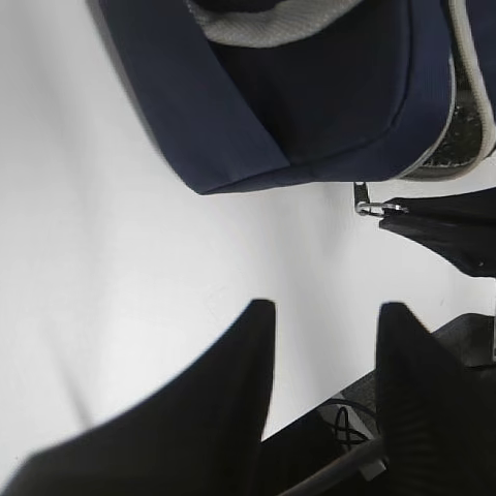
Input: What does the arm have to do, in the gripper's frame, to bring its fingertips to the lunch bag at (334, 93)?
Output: right by 0.1 cm; up by 5.2 cm; forward by 9.9 cm
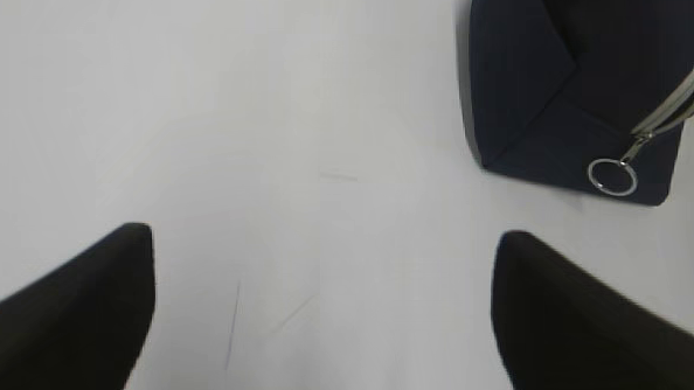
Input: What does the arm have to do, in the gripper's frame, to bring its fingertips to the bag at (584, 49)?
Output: right by 14.7 cm; up by 0.5 cm; forward by 22.7 cm
